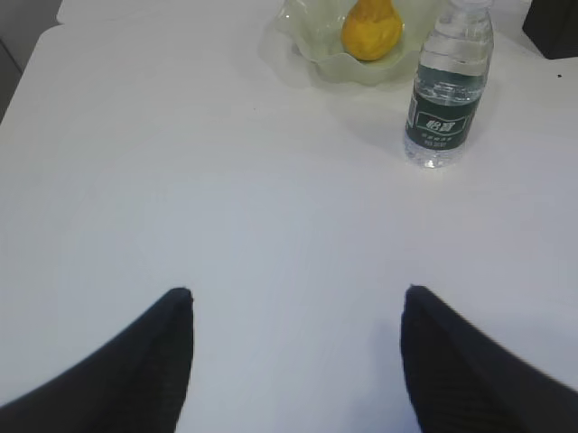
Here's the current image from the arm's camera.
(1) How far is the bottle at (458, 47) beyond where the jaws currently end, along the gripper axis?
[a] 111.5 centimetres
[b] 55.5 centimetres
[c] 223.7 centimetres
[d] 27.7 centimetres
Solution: d
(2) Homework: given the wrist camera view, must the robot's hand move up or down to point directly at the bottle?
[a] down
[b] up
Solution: b
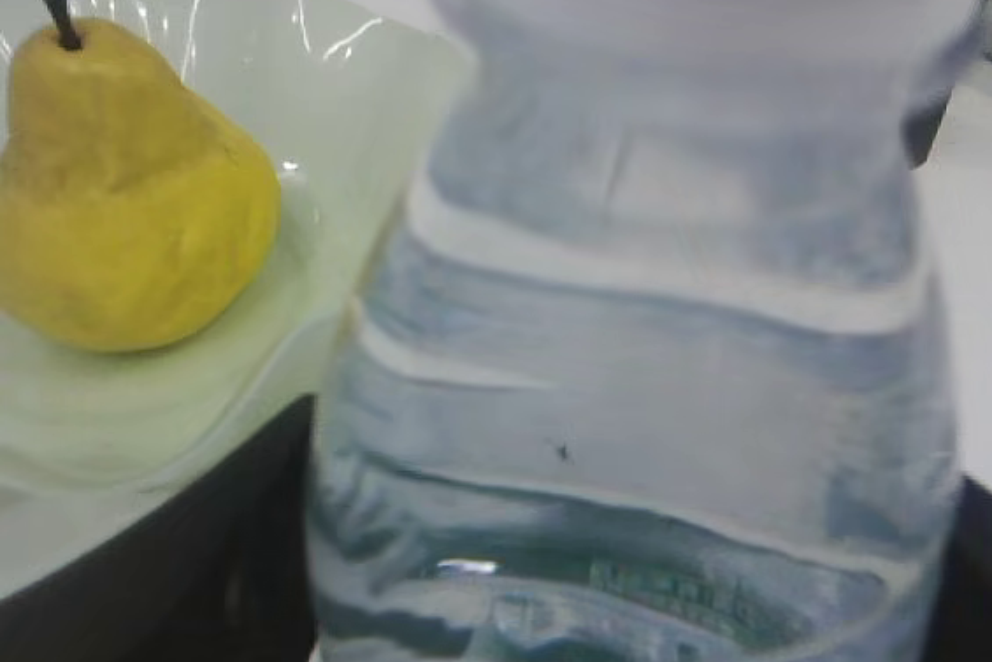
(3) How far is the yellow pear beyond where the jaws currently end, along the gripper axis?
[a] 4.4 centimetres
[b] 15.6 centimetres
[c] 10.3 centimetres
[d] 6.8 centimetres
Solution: c
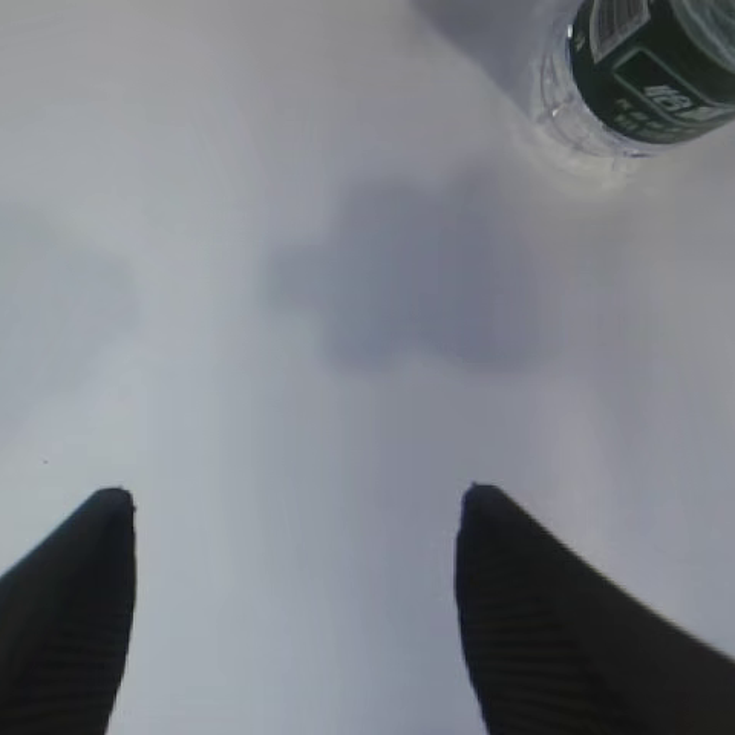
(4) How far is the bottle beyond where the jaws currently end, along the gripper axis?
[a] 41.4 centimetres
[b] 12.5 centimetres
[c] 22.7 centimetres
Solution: b
